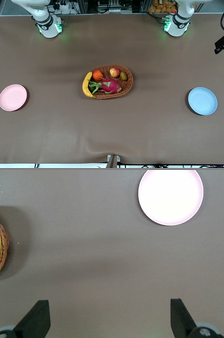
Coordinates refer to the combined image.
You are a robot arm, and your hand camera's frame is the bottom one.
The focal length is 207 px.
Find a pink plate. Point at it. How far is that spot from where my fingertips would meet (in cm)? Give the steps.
Where the fingertips would meet: pixel (110, 302), depth ≈ 16.4 cm
Pink plate: pixel (171, 192), depth ≈ 63.7 cm
Forward = object depth - fingertip depth = 63.7 - 16.4 = 47.3 cm
Right of the fingertips ≈ 15.7 cm
Down from the fingertips ≈ -16.7 cm
Straight-line distance = √(forward² + right² + down²) = √(47.3² + 15.7² + (-16.7)²) = 52.6 cm
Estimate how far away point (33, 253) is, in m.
0.68
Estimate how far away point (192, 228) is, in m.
0.66
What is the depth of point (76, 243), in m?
0.67
